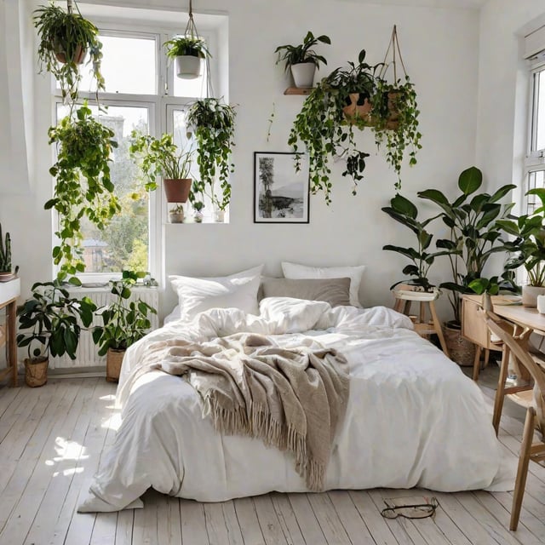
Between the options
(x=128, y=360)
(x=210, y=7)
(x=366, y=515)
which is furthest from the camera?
(x=210, y=7)

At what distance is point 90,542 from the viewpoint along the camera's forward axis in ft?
8.08

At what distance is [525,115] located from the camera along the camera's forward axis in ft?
15.4

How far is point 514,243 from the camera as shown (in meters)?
4.44

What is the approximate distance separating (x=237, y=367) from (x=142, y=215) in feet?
7.97

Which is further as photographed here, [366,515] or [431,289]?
[431,289]

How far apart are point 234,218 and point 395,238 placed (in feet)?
4.61

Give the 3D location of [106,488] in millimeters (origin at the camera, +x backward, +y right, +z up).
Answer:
(-2691, -741, -965)

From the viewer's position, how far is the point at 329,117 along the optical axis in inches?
194

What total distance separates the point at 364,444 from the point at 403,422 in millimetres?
222

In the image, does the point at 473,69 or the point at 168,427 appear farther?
the point at 473,69

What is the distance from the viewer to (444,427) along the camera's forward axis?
9.66ft

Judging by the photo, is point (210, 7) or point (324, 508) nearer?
point (324, 508)

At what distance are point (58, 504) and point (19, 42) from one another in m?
3.15

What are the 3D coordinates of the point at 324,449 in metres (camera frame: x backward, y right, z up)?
(-2.81, 0.24, -0.82)

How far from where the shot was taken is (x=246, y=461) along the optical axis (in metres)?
2.80

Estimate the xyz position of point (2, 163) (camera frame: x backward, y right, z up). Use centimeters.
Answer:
(-443, -199, 80)

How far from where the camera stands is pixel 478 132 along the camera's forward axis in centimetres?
523

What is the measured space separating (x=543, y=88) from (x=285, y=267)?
94.6 inches

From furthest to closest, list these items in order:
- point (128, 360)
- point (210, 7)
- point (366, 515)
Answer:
point (210, 7) → point (128, 360) → point (366, 515)

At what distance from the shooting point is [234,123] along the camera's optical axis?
191 inches

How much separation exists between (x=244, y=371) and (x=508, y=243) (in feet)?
8.28

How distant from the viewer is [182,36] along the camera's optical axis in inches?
198
